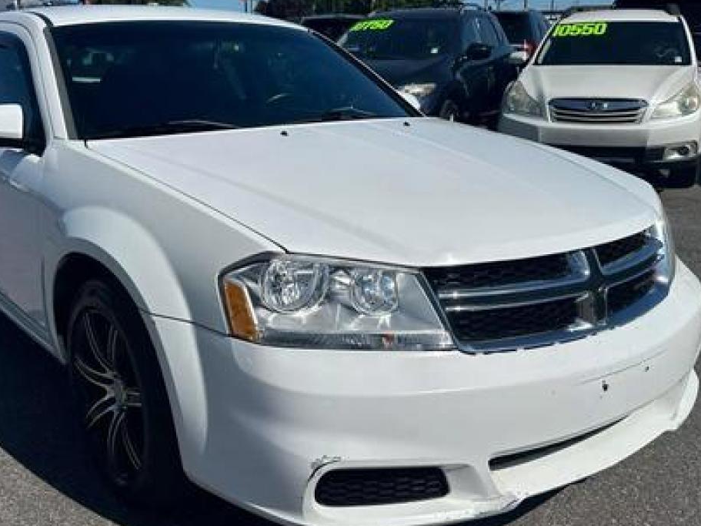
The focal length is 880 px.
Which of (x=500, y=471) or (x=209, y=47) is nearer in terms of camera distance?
(x=500, y=471)

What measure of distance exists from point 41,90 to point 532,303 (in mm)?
2047

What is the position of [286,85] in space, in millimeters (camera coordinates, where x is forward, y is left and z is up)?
(3818, 279, 765)

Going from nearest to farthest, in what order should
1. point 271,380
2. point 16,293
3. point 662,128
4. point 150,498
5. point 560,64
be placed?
point 271,380, point 150,498, point 16,293, point 662,128, point 560,64

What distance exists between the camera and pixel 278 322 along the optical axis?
221cm

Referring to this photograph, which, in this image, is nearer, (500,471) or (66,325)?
(500,471)

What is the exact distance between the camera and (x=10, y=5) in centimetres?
3556

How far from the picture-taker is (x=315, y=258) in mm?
2240

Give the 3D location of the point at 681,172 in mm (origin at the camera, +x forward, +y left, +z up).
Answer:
(8202, -2992, 810)

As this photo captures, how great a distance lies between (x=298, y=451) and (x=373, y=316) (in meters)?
0.39

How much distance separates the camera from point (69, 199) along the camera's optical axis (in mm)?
2883

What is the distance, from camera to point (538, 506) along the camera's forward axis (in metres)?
2.95

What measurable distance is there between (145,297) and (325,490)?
2.40 feet

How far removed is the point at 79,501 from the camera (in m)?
2.90

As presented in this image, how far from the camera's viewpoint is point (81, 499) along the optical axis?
292 cm

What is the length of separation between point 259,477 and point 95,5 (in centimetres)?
270

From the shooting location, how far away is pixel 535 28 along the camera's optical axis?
18.3 meters

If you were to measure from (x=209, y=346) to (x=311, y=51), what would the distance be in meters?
2.28

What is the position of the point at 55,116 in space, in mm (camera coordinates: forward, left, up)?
(3175, 1081, 536)

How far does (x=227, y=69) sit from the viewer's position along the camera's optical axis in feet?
12.1

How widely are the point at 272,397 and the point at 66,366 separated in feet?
4.15

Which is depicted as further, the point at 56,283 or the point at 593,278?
the point at 56,283

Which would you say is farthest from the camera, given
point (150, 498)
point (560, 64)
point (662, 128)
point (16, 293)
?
point (560, 64)
